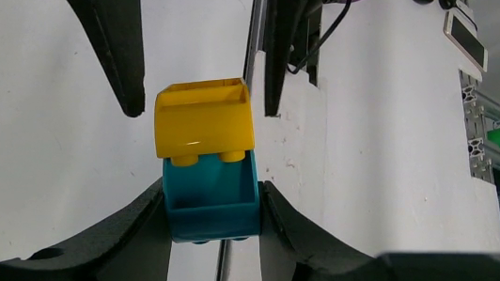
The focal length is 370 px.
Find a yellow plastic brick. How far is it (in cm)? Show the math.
Location: (205, 126)
Edge pixels: (154, 126), (251, 118)
Span in the image = √((251 − 154)² + (126 − 118)²) = 97 px
Real span ≈ 3.1 cm
Distance = focal length × real span ÷ span in the image = 370 × 3.1 ÷ 97 = 11.8 cm
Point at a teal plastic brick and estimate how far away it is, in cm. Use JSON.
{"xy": [210, 210], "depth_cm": 12.2}
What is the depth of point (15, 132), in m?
0.33
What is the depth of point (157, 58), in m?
0.42
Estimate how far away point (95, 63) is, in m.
0.38
